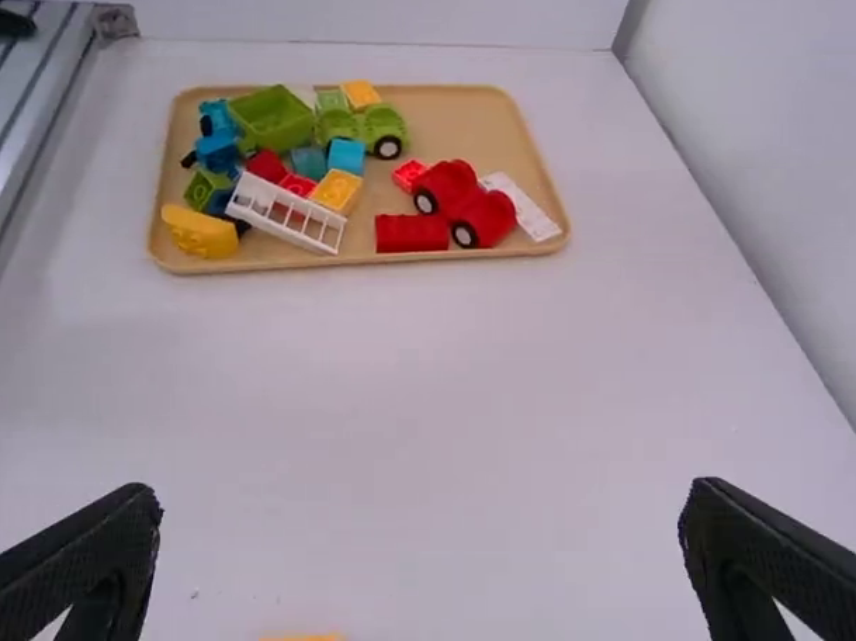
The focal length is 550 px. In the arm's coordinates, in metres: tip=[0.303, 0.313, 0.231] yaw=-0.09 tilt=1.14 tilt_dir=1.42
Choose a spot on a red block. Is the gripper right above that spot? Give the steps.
Red block: pixel (398, 232)
Spot straight below the gripper: below the picture
Gap right in the picture ~ 0.006 m
Gap up in the picture ~ 0.323 m
Picture right, in the arm's axes = (cos(yaw), sin(yaw)) = (cos(-0.09), sin(-0.09)) = (0.996, -0.090)
Picture up, in the arm's axes = (-sin(yaw), cos(yaw)) = (0.090, 0.996)
Move = gap right * picture right + gap up * picture up = 0.006 * (0.996, -0.090) + 0.323 * (0.090, 0.996) = (0.035, 0.321) m
New position = tip + move = (0.303, 0.313) + (0.035, 0.321) = (0.338, 0.634) m
Distance to move = sqrt(0.035**2 + 0.321**2) = 0.323 m
Lined up (within 0.02 m)? 0.323 >= 0.02, so no
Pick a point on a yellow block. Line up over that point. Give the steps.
Yellow block: pixel (208, 236)
Spot straight below the gripper: below the picture
Gap right in the picture ~ -0.148 m
Gap up in the picture ~ 0.294 m
Picture right, in the arm's axes = (cos(yaw), sin(yaw)) = (cos(-0.09), sin(-0.09)) = (0.996, -0.090)
Picture up, in the arm's axes = (-sin(yaw), cos(yaw)) = (0.090, 0.996)
Move = gap right * picture right + gap up * picture up = -0.148 * (0.996, -0.090) + 0.294 * (0.090, 0.996) = (-0.121, 0.306) m
New position = tip + move = (0.303, 0.313) + (-0.121, 0.306) = (0.182, 0.619) m
Distance to move = sqrt((-0.121)**2 + 0.306**2) = 0.329 m
Already lined up (within 0.02 m)? 0.329 >= 0.02, so no
